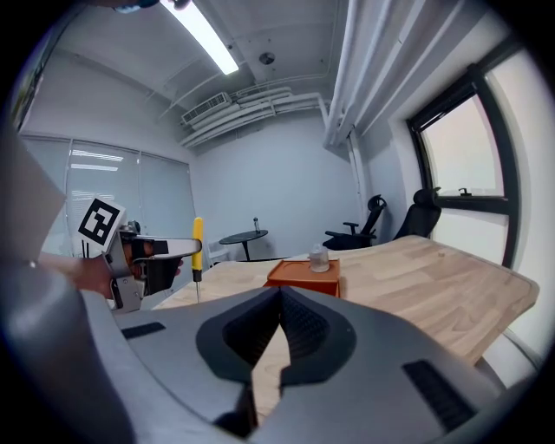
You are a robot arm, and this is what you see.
### In this picture, how far from the camera is the spot at <339, 200> in meters? Roughly is fine. Use a full sentence.
The estimated depth of the spot at <339, 200> from the camera is 2.1 m.

### Can you measure the spot at <384, 236> to the spot at <235, 158> in meters? Roughly is fine. Reply in plain English.
Straight-line distance, the spot at <384, 236> to the spot at <235, 158>: 2.8 m.

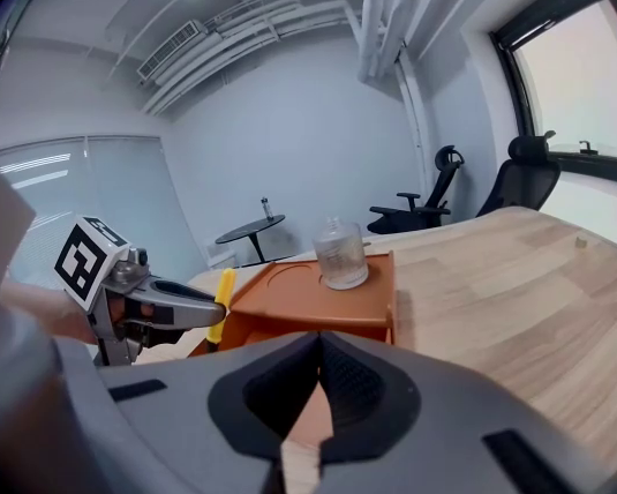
### In this picture, how far from the camera is the spot at <280, 211> in meters? Roughly is fine. Use a full sentence.
The estimated depth of the spot at <280, 211> from the camera is 2.2 m.

### Can you measure the spot at <291, 309> to the spot at <280, 211> in meters? Roughly is fine. Reply in plain English.
Straight-line distance, the spot at <291, 309> to the spot at <280, 211>: 2.0 m.

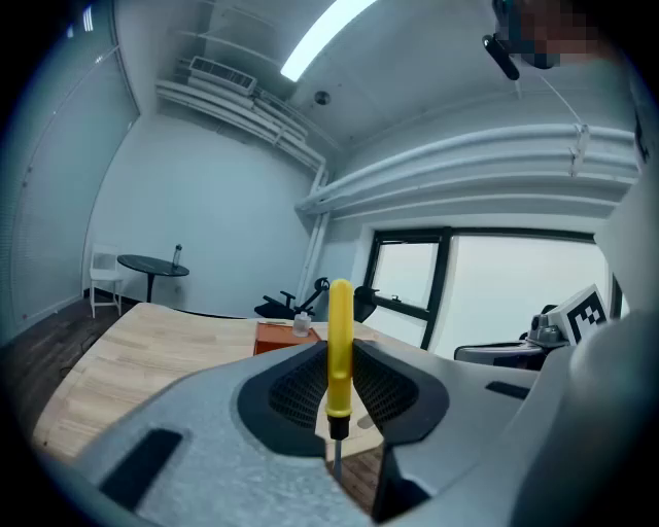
### In this picture, how far from the camera is the spot at <268, 203> in meters? Roughly is fine. Use a full sentence.
The estimated depth of the spot at <268, 203> from the camera is 2.2 m.

### Can you measure the spot at <268, 203> to the spot at <411, 205> in meters? Roughly is fine. Reply in plain English.
Straight-line distance, the spot at <268, 203> to the spot at <411, 205>: 1.9 m.

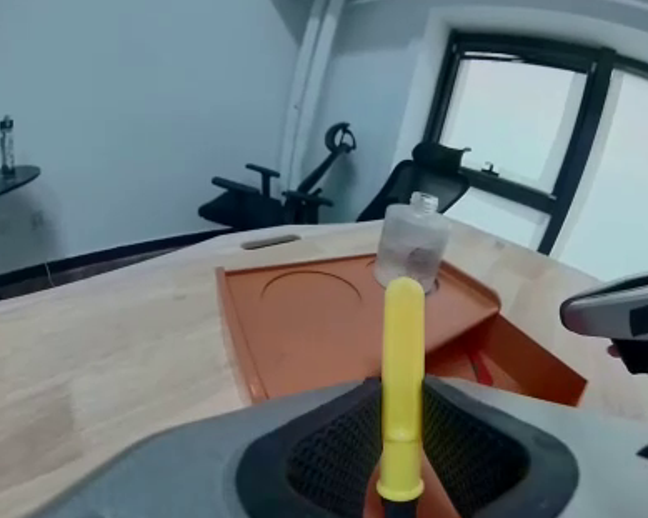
### In this picture, how far from the camera is the spot at <417, 95> in meters? Roughly is fine. Use a full sentence.
The estimated depth of the spot at <417, 95> from the camera is 1.2 m.

### Can you measure the spot at <412, 287> to the spot at <262, 388> in meters? Roughly is fine. Reply in plain English.
Straight-line distance, the spot at <412, 287> to the spot at <262, 388>: 0.1 m.

